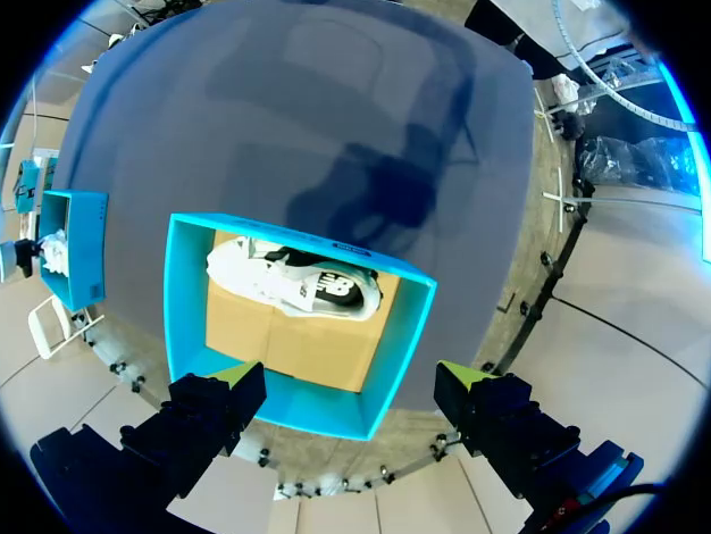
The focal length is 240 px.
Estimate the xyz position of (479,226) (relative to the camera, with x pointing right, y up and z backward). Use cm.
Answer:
(24.4, 8.0, -42.4)

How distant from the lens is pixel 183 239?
294mm

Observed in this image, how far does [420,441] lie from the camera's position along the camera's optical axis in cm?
150.7

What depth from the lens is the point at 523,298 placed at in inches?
52.00

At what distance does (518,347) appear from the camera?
1330 mm

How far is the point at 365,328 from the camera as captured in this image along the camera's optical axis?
44.3cm

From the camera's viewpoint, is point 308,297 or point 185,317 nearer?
point 308,297

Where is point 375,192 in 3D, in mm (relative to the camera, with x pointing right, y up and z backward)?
(35, 129, -403)

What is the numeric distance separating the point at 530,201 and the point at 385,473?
7.812ft

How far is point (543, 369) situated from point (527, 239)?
833 millimetres

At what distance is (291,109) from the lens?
365 mm

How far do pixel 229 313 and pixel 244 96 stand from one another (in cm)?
43.9

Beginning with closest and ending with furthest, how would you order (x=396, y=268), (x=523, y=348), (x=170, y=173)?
1. (x=396, y=268)
2. (x=170, y=173)
3. (x=523, y=348)

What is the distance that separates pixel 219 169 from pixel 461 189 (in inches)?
18.13

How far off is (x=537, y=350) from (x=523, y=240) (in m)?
0.720

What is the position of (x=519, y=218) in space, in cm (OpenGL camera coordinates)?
(35.5, 10.7, -42.6)

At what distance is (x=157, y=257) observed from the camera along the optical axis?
1.304 feet

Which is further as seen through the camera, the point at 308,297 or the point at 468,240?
the point at 468,240

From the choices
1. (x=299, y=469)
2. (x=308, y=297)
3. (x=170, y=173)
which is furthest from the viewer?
(x=299, y=469)

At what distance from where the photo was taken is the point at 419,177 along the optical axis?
40.2 centimetres

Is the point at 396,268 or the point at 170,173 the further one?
the point at 170,173

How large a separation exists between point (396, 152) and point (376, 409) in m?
0.444

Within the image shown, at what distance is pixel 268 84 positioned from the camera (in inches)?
13.79
